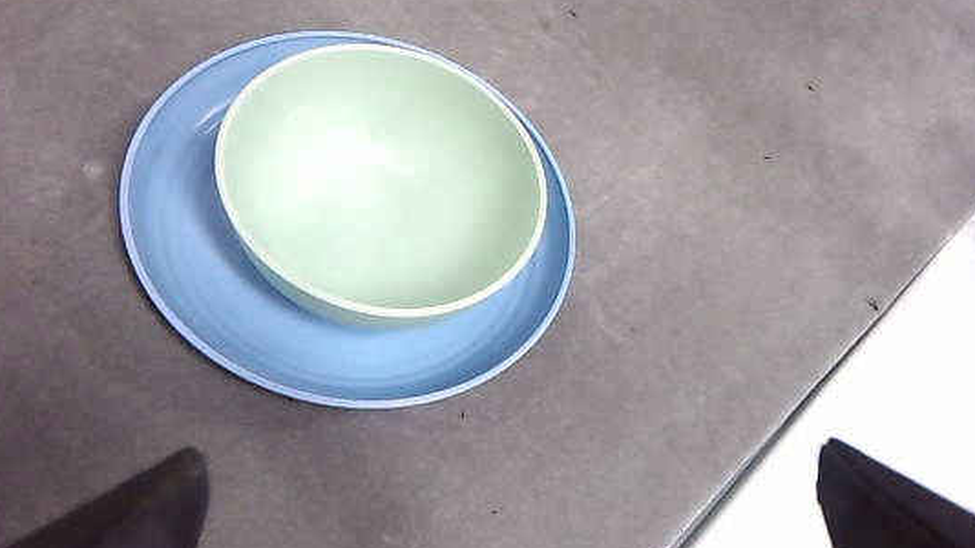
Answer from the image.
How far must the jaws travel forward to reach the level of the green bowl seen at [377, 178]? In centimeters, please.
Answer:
28.9 cm.
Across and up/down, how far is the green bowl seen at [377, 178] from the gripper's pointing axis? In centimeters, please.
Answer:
Left by 6.9 cm / down by 2.9 cm.
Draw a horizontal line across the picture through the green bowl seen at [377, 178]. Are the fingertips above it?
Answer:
No.
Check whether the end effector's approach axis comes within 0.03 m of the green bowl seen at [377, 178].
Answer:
No.
